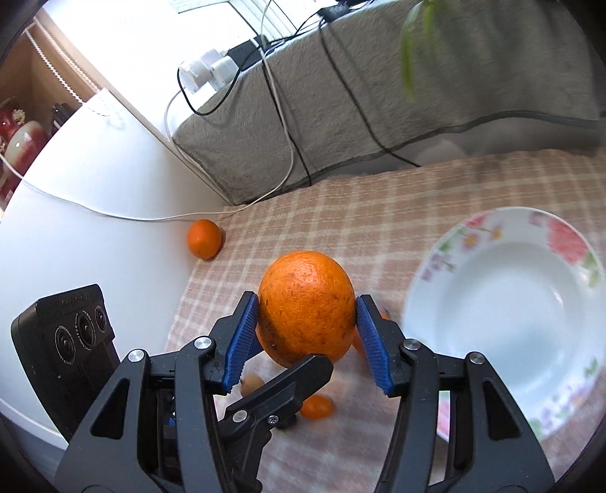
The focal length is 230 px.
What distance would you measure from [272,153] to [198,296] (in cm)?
26.5

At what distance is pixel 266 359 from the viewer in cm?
22.4

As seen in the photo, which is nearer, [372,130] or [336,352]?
[336,352]

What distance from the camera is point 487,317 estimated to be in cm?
12.9

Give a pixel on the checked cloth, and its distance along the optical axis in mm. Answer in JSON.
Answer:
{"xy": [341, 212], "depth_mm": 285}

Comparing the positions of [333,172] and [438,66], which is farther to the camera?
[333,172]

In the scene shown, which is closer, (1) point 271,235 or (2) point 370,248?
(2) point 370,248

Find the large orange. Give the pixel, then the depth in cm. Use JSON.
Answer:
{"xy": [306, 303], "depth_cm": 10.5}

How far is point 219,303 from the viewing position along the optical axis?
1.044 feet

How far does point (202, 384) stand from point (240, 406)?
0.113 ft

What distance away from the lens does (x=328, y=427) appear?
0.486 ft

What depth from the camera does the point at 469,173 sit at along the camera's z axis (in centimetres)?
20.6

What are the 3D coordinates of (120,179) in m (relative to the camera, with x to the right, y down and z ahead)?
(-0.323, -0.105, 0.304)

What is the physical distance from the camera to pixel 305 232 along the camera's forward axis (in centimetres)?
30.2

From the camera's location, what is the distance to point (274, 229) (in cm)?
34.1

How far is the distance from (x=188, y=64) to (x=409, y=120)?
302mm

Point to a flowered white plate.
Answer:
[568,243]

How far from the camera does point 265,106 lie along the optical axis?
0.872 feet

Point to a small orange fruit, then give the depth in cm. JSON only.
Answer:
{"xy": [317, 406], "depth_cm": 15.1}

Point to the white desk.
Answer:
[94,228]

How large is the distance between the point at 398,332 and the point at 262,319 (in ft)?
0.219

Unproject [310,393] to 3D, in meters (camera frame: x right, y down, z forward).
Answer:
(0.003, 0.073, 0.093)
